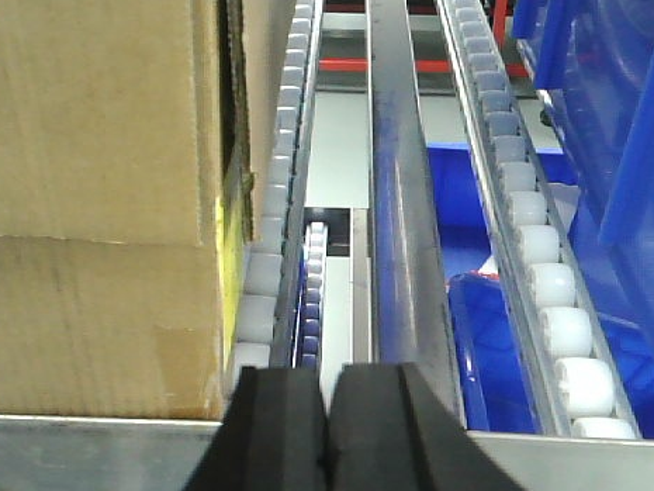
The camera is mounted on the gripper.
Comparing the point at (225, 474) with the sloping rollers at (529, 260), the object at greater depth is the sloping rollers at (529, 260).
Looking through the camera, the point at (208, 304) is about 260 mm away.
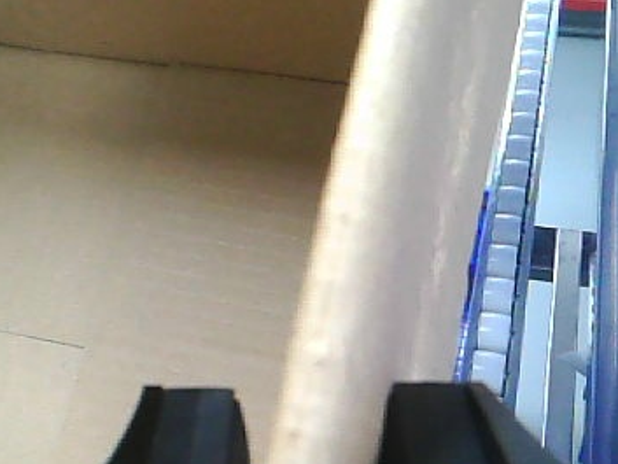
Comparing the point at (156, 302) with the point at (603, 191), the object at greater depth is the point at (603, 191).
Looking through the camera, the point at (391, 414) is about 105 mm away.
